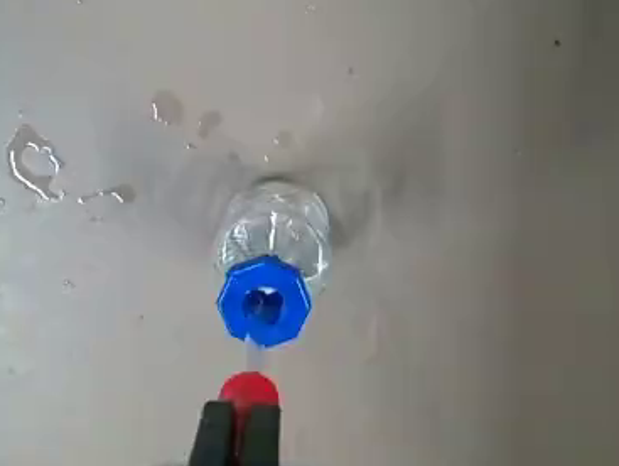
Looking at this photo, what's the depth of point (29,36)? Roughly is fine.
about 33 cm
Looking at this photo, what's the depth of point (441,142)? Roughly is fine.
about 34 cm
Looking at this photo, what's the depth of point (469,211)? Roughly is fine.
about 35 cm
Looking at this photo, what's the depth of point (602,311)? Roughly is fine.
about 37 cm
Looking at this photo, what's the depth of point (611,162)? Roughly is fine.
about 34 cm
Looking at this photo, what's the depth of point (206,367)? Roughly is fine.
about 38 cm
